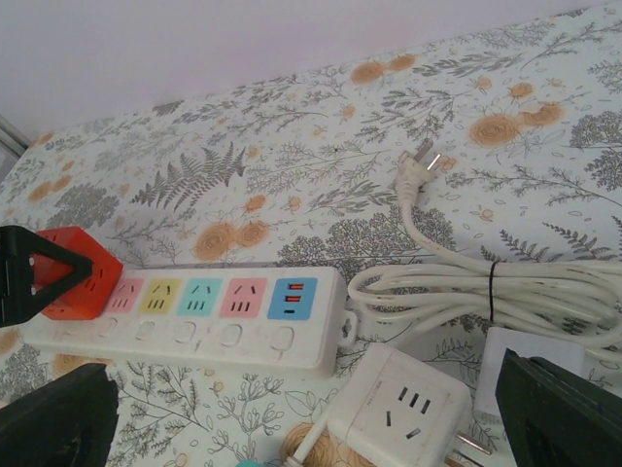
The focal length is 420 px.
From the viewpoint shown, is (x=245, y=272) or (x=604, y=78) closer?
(x=245, y=272)

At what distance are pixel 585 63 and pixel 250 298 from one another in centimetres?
36.6

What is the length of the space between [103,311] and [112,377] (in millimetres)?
57

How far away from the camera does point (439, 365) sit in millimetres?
271

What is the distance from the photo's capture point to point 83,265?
13.45 inches

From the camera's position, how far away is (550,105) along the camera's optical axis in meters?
0.366

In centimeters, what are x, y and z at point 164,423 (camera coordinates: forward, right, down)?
(31.6, -11.2, 14.6)

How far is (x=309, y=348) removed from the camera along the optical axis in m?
0.276

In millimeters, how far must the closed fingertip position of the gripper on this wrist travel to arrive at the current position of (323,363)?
185

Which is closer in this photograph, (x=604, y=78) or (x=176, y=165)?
(x=604, y=78)

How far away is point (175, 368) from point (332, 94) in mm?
340

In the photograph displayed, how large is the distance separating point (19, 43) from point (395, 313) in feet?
2.077

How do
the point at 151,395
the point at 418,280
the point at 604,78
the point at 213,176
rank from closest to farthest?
the point at 418,280
the point at 151,395
the point at 604,78
the point at 213,176

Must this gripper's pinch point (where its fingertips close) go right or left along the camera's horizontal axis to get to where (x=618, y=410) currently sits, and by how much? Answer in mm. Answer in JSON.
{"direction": "right", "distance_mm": 49}

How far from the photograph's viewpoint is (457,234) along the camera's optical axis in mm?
324

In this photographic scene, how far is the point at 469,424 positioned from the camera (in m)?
0.245

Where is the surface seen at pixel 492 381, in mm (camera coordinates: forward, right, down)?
(230, 100, 82)

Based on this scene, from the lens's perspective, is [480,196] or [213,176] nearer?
[480,196]

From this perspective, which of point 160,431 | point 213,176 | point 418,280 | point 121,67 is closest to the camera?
point 418,280

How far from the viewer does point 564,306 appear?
24.9 cm

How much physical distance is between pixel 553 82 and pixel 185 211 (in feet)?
1.265

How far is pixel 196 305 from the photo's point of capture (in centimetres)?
33.1

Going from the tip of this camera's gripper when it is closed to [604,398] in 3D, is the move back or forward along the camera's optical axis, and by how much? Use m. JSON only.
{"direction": "back", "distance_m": 0.025}

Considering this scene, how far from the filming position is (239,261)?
1.268 feet

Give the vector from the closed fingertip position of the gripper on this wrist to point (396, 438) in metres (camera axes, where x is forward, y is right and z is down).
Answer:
(0.108, 0.041, 0.065)

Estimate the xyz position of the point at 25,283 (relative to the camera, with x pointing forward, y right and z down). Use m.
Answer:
(0.285, -0.198, 0.035)

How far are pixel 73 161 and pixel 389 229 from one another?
518 millimetres
